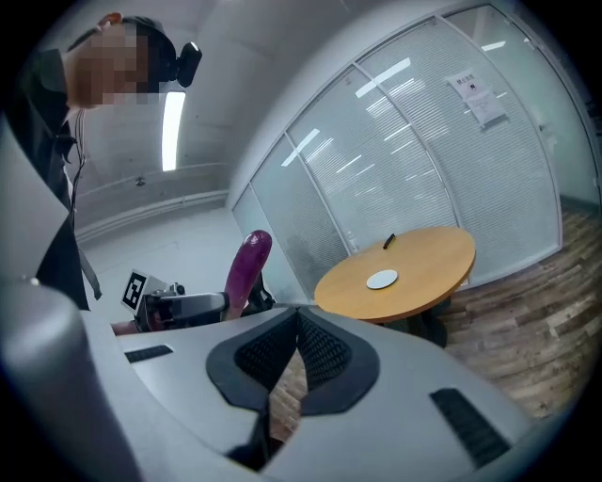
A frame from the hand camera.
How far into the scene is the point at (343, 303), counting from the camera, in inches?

It's about 23.8 inches away.

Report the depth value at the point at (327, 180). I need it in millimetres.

Close to 1445 millimetres.

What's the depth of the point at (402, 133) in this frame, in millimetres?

I'd say 850 millimetres.

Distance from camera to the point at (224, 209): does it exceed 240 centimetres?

yes

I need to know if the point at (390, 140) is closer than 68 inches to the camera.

yes

